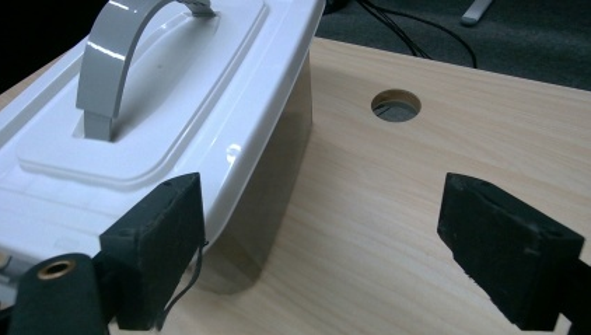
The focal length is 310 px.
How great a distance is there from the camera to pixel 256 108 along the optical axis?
0.490 feet

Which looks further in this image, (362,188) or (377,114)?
(377,114)

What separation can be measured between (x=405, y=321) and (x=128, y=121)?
209 mm

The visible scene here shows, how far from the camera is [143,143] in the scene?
5.85 inches

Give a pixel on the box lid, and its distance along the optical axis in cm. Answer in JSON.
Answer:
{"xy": [174, 90], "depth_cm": 16.7}

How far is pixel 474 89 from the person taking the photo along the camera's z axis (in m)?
0.313

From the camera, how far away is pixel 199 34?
0.195 meters

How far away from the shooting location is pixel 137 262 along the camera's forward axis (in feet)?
0.201

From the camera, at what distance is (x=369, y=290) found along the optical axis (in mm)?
216

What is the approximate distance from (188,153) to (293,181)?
142 mm

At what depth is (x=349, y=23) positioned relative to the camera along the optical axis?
5.207ft

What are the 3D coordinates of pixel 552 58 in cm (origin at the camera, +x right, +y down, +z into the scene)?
(101.7, -43.2, 119.7)

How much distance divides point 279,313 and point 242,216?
8.2cm

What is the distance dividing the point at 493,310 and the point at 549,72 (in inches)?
53.49

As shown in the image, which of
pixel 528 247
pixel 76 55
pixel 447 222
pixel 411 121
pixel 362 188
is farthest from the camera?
pixel 411 121

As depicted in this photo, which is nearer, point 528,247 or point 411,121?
point 528,247

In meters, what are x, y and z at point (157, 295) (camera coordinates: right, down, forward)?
(-0.031, 0.029, 0.068)

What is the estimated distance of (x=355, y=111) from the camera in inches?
12.67
